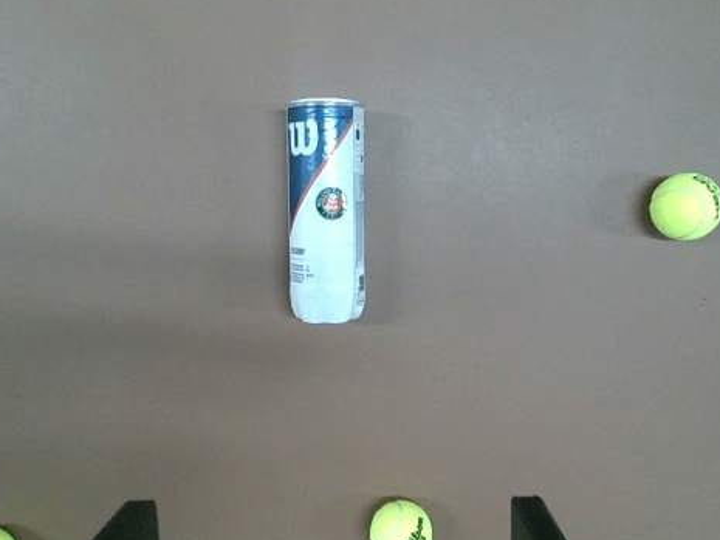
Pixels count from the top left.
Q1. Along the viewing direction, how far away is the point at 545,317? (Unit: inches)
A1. 25.3

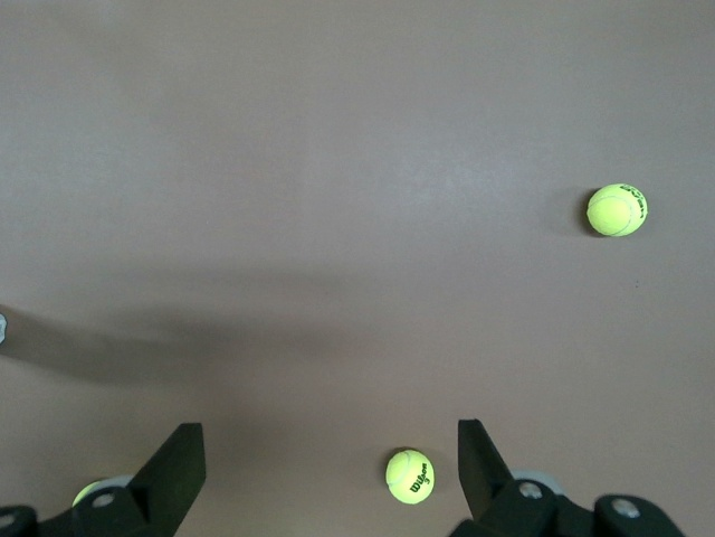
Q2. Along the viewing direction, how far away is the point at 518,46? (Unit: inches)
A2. 22.2

